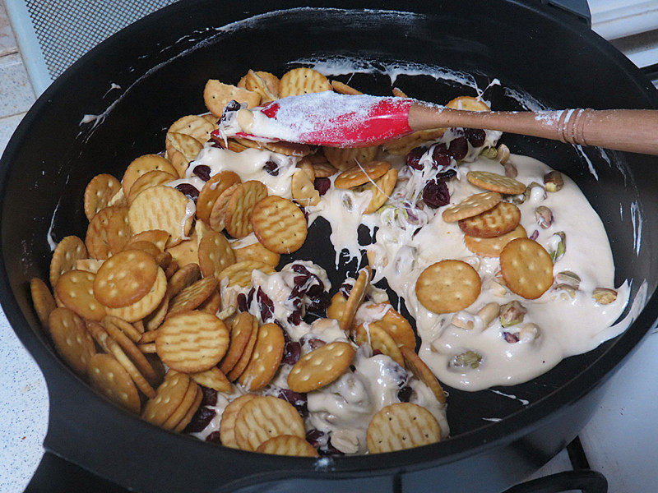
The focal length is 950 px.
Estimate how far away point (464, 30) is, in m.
0.652
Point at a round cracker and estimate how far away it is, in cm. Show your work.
Pixel: (401, 428)
Edge pixels: (366, 435), (437, 422)
Size in the image = sqrt((437 - 366)^2 + (435 - 422)^2) = 72 px
Actual size: about 4.0 cm
Distance from the camera = focal length * actual size / size in the image = 950 * 4.0 / 72 = 52.8 cm
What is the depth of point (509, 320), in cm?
58.3
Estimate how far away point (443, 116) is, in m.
0.591
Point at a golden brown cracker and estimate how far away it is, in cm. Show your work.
Pixel: (192, 341)
Edge pixels: (156, 347), (228, 335)
Size in the image = sqrt((228 - 156)^2 + (347 - 335)^2) = 73 px
Actual size: about 4.3 cm
Distance from the camera = focal length * actual size / size in the image = 950 * 4.3 / 73 = 56.0 cm
